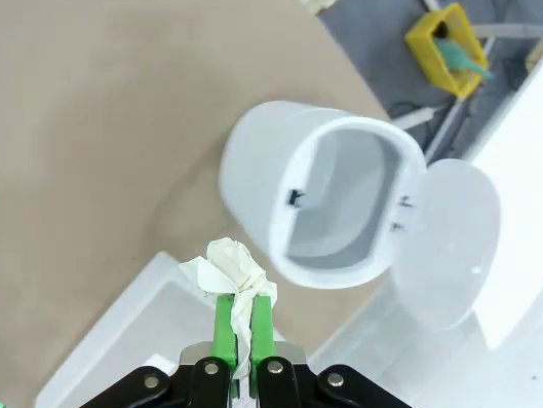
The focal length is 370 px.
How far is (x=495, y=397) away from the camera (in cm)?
102.8

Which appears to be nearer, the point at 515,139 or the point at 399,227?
the point at 399,227

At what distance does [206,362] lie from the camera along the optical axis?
97mm

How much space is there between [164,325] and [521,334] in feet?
4.40

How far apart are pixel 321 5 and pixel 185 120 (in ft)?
3.25

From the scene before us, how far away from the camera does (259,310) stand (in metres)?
0.12

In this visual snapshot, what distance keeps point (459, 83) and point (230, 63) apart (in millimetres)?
1480

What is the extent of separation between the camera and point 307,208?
1.295 feet

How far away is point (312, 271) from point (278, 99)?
17.8 cm

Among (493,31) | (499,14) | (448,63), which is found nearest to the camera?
(493,31)

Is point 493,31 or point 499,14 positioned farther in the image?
point 499,14

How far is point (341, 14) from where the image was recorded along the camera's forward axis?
1266mm

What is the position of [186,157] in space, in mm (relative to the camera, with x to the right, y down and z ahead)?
(-81, -44, 347)

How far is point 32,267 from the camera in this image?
31.6cm

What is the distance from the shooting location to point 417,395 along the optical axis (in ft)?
4.12

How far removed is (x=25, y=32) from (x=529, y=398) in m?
1.53

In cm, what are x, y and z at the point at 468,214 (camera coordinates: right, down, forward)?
(13.0, 0.6, 22.3)

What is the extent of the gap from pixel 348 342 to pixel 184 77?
1.60 metres

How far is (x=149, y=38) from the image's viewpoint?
297 millimetres

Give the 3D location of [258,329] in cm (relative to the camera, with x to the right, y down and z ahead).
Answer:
(-0.4, 4.1, 11.8)

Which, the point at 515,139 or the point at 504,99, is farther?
the point at 504,99

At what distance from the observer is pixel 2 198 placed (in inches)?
11.24

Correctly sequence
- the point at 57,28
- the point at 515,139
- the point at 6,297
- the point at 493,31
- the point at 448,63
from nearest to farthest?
the point at 57,28 → the point at 6,297 → the point at 515,139 → the point at 493,31 → the point at 448,63
